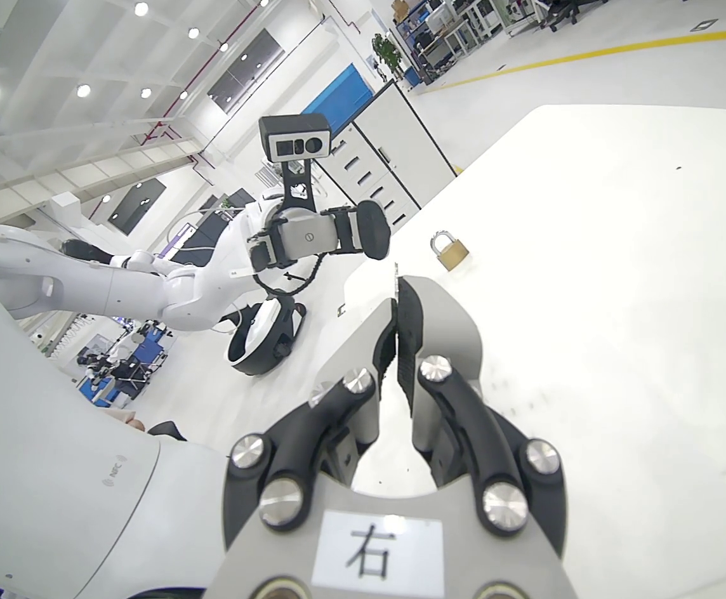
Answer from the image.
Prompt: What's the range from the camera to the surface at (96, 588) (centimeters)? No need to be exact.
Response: 31 cm

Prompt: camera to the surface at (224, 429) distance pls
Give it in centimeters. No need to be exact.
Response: 247 cm

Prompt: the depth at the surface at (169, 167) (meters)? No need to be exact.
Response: 5.47 m

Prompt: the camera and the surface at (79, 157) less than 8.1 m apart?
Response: Yes

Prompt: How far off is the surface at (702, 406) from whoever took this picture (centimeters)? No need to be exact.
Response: 17 cm

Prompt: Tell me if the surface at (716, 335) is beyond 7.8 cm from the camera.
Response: Yes

